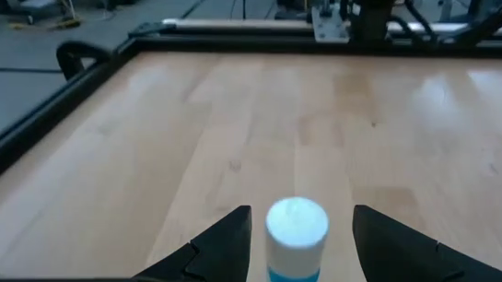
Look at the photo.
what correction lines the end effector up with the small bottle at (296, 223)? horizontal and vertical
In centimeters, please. left: 0.2; down: 0.1
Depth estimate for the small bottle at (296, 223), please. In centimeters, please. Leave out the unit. 10.6
